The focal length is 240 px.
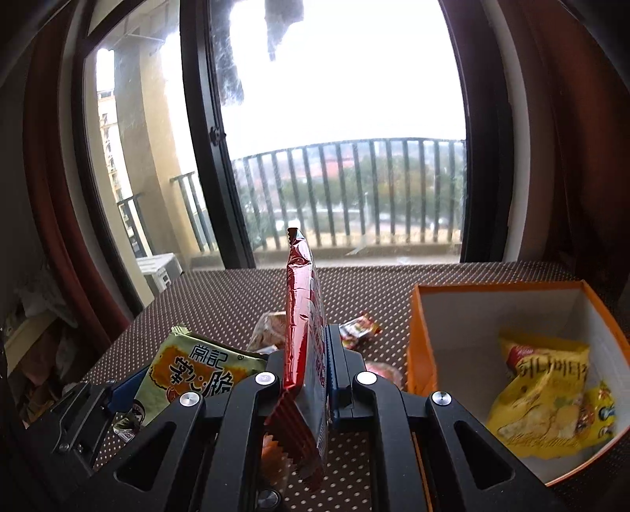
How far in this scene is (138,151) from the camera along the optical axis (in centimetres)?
169.2

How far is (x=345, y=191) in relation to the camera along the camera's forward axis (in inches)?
26.79

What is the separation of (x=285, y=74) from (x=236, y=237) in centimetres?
51.3

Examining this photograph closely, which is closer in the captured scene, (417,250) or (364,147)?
(364,147)

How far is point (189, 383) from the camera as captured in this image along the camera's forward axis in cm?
11.2

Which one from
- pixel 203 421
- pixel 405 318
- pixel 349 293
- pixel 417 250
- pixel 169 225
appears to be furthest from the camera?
pixel 169 225

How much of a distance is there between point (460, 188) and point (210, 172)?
712 millimetres

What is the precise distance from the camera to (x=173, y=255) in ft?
5.129

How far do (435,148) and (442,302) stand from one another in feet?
1.683

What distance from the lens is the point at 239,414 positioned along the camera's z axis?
6.4cm

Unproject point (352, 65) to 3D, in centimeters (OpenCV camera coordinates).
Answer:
(9.6, -55.3, 46.7)

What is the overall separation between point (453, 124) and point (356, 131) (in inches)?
10.76

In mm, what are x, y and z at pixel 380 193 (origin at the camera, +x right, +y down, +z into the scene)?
(185, -236, 664)

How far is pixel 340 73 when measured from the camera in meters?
0.487

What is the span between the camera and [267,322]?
0.307 m

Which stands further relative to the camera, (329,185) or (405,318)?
(329,185)

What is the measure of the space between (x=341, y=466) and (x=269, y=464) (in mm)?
74

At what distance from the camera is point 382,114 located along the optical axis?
0.536m

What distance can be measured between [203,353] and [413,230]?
706 millimetres

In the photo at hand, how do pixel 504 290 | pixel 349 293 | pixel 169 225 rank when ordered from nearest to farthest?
pixel 504 290 → pixel 349 293 → pixel 169 225

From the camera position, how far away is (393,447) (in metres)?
0.050

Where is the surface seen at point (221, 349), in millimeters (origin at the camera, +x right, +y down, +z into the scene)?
(-52, 41, 124)
